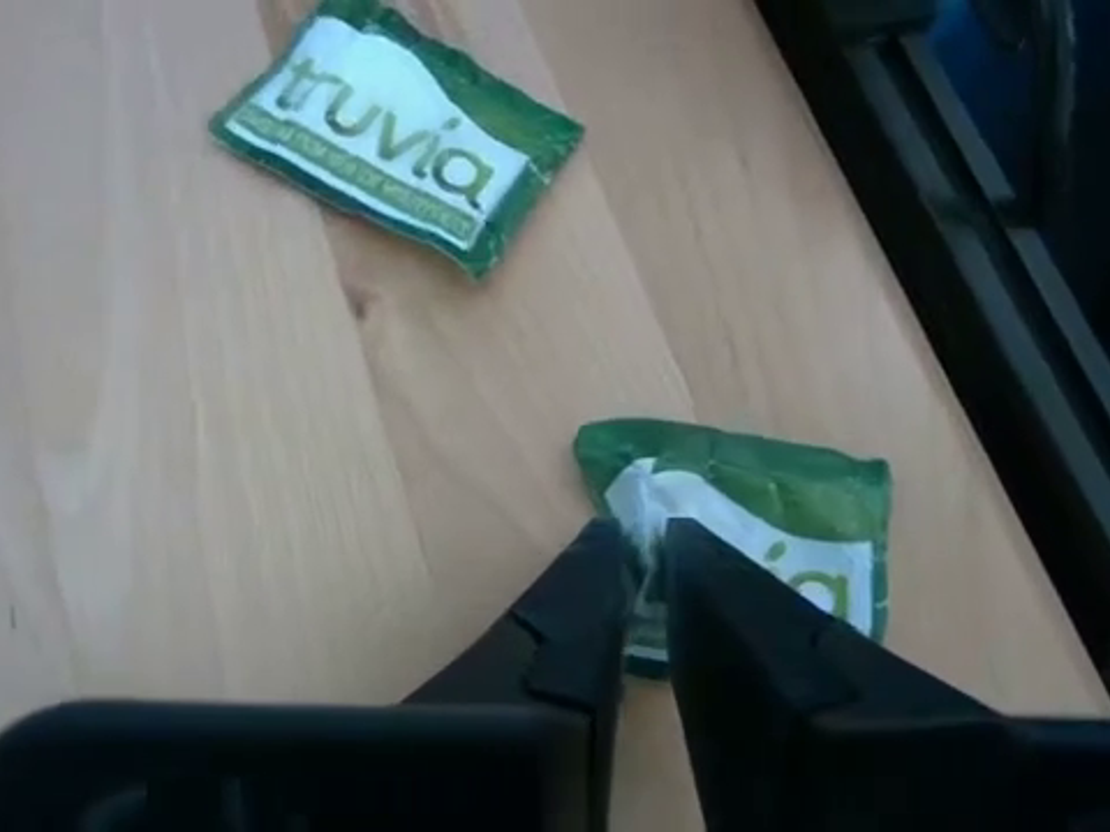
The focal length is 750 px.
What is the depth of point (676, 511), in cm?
9.1
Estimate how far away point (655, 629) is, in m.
0.089
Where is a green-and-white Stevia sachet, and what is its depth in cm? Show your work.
Position in the image: (380, 119)
Endpoints: (281, 60), (527, 212)
Span in the image = √((527 - 281)² + (212 - 60)²) = 289 px
True span ≈ 4.2 cm
Depth = focal length · true span / span in the image = 750 · 4.2 / 289 = 10.9 cm
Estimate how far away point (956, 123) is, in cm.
12.1
